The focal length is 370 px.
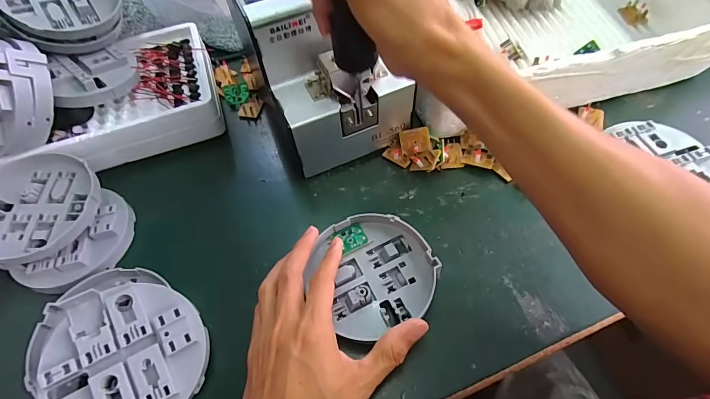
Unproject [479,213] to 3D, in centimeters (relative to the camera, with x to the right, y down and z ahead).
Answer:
(11.7, 1.3, 34.7)

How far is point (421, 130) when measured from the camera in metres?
0.376

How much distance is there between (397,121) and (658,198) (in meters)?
0.224

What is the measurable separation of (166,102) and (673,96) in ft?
1.807

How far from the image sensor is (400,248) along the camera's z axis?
31.6 centimetres

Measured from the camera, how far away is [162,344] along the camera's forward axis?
10.30 inches

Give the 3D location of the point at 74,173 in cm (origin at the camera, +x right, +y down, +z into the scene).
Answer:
(-26.5, -2.5, 35.1)

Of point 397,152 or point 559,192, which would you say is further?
point 397,152

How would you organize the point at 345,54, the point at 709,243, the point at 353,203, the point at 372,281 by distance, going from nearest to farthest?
the point at 709,243 → the point at 345,54 → the point at 372,281 → the point at 353,203

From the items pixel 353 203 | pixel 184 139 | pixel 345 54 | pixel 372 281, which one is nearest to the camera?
pixel 345 54

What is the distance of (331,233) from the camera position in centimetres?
32.4

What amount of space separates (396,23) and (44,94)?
1.079 feet

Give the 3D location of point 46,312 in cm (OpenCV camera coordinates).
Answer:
(-23.7, 8.7, 28.6)

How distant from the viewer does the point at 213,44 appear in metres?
0.504

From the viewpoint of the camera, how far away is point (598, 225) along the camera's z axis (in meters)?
0.210

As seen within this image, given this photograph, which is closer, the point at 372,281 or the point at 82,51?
the point at 372,281

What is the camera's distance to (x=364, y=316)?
29.3 centimetres

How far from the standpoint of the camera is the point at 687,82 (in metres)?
0.417

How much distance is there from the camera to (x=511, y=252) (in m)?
0.324

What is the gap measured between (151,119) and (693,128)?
55.7 cm

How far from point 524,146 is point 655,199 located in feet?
0.230

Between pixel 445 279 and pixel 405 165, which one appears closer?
pixel 445 279

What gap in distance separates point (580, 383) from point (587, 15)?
0.467 meters
